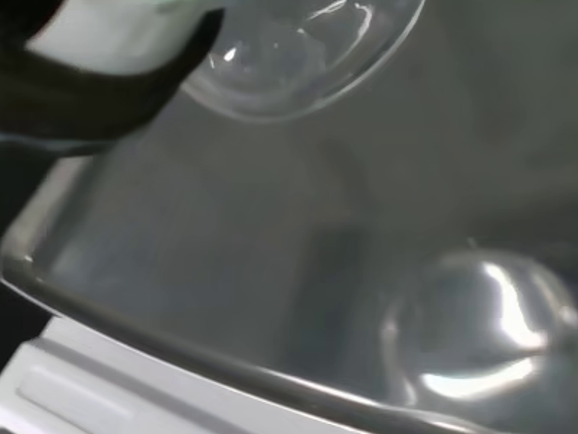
* **distance from camera to the shiny pan at (522, 180):** 7.4 in
* **distance from camera to the spot at (442, 106):** 8.2 in
* **distance from camera to the spot at (148, 376):** 8.6 in
